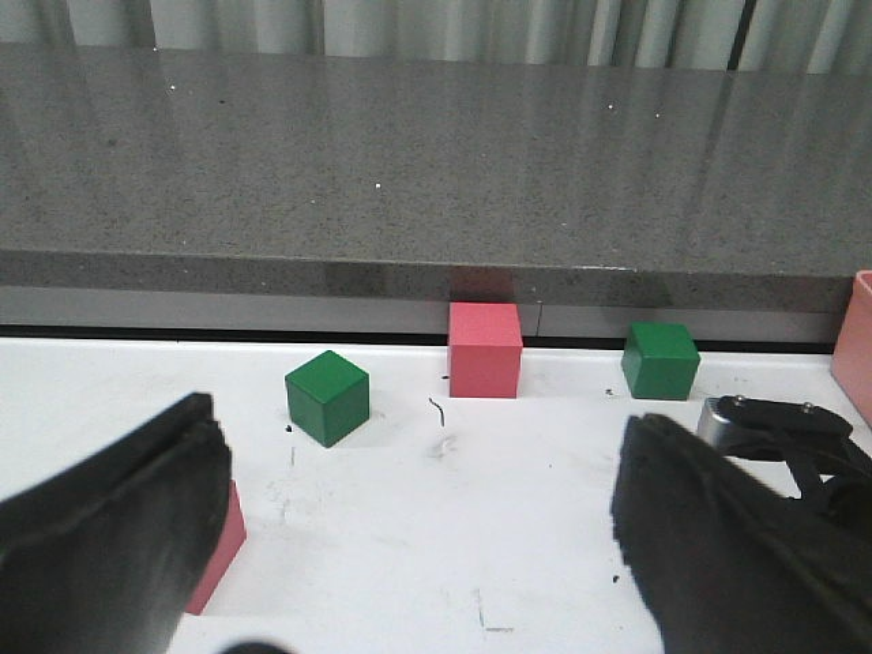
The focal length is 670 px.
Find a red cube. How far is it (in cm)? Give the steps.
Position in the image: (485, 346)
Edge pixels: (485, 304), (485, 397)
Size in pixels = 397 − 304 = 93 px
Physical size ≈ 8.1 cm
Distance = focal length × physical size / size in pixels = 670 × 8.1 / 93 = 58.4 cm
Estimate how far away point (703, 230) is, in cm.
64.8
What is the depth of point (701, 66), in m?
1.12
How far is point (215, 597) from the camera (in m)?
0.42
